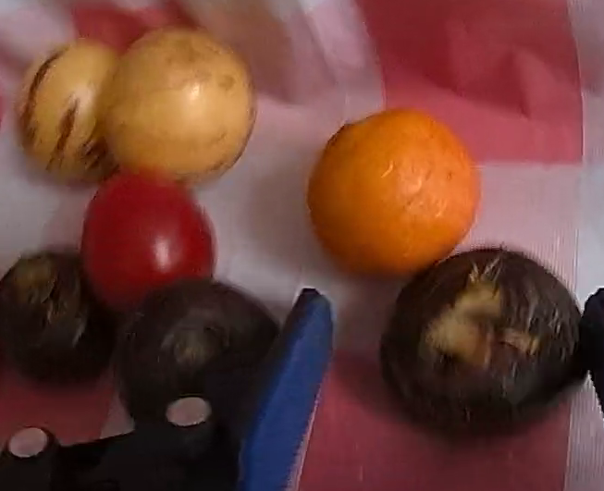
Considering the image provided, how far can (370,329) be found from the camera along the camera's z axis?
5.30 inches

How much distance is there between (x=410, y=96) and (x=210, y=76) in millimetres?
55

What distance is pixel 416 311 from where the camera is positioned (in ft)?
0.362

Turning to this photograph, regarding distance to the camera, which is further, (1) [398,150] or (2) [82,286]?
(2) [82,286]

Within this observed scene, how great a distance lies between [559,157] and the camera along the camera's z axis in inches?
5.30

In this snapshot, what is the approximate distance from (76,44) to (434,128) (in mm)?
117

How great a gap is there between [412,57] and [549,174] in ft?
0.155

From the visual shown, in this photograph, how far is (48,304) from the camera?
0.141 meters

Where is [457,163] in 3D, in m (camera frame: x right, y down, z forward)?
(0.032, -0.017, 0.115)

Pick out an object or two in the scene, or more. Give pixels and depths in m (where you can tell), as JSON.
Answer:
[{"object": "dark water chestnut", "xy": [481, 351]}, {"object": "orange", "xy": [393, 190], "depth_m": 0.114}]

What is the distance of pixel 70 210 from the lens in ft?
0.617

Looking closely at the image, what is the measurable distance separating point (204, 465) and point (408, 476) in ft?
0.173

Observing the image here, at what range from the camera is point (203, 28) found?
0.506ft

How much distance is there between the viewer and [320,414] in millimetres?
128

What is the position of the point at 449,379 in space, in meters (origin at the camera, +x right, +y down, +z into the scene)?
(0.026, 0.026, 0.103)

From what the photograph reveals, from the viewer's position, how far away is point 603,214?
0.126 m

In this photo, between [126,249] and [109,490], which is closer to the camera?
[109,490]

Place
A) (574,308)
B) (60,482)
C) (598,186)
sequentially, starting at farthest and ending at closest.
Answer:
(598,186) > (574,308) > (60,482)
